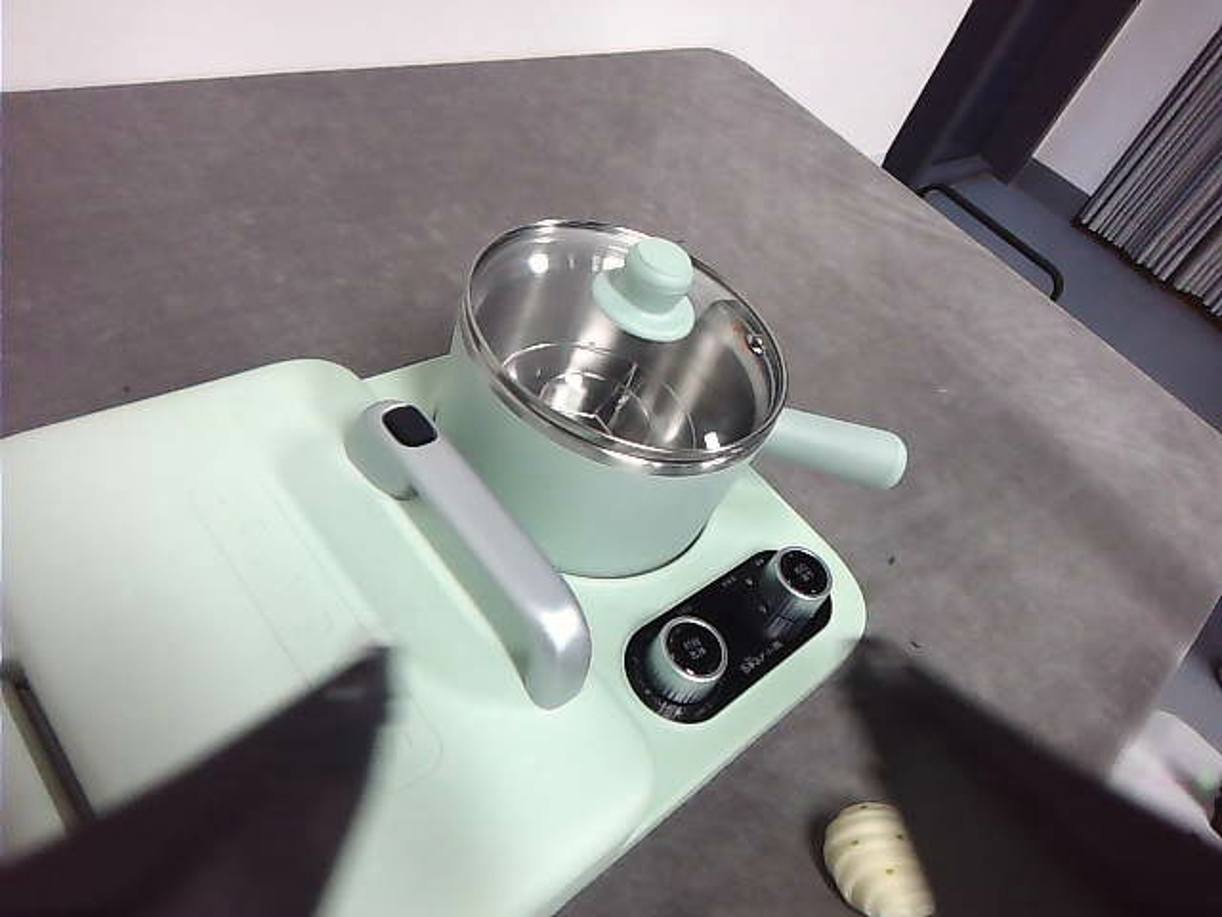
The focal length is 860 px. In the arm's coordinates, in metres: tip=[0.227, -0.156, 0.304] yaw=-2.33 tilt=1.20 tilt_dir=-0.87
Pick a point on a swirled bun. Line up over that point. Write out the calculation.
Swirled bun: at (873, 860)
Spot straight below the gripper: below the picture
Gap right in the picture ≈ 0.186 m
Gap up in the picture ≈ 0.098 m
Picture right, in the arm's axes = (cos(yaw), sin(yaw)) = (cos(-2.33), sin(-2.33)) = (-0.688, -0.725)
Picture up, in the arm's axes = (-sin(yaw), cos(yaw)) = (0.725, -0.688)
Move = gap right × picture right + gap up × picture up = 0.186 × (-0.688, -0.725) + 0.098 × (0.725, -0.688) = (-0.057, -0.202) m
Target = tip + move = (0.227, -0.156) + (-0.057, -0.202) = (0.170, -0.358) m
Distance to move = √((-0.057)² + (-0.202)²) = 0.210 m
Lined up already (within 0.02 m)? 0.210 ≥ 0.02, so no
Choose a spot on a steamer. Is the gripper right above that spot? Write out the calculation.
Steamer: at (623, 390)
Spot straight below the gripper: below the picture
Gap right in the picture ≈ 0.040 m
Gap up in the picture ≈ 0.264 m
Picture right, in the arm's axes = (cos(yaw), sin(yaw)) = (cos(-2.33), sin(-2.33)) = (-0.688, -0.725)
Picture up, in the arm's axes = (-sin(yaw), cos(yaw)) = (0.725, -0.688)
Move = gap right × picture right + gap up × picture up = 0.040 × (-0.688, -0.725) + 0.264 × (0.725, -0.688) = (0.164, -0.211) m
Target = tip + move = (0.227, -0.156) + (0.164, -0.211) = (0.391, -0.367) m
Distance to move = √(0.164² + (-0.211)²) = 0.267 m
Lined up (within 0.02 m)? 0.267 ≥ 0.02, so no
